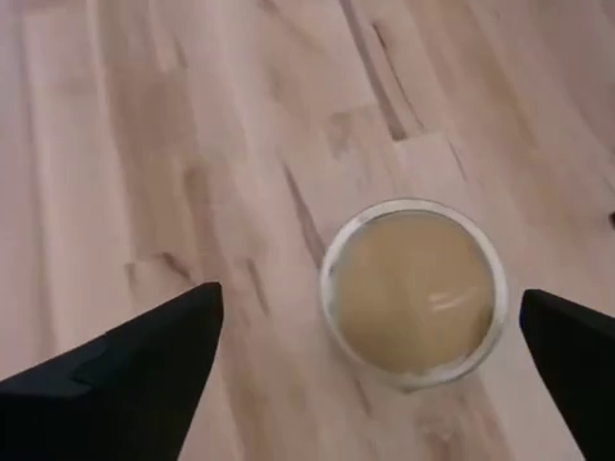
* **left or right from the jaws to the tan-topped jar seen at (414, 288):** Right.
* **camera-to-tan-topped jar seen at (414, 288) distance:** 13 centimeters.
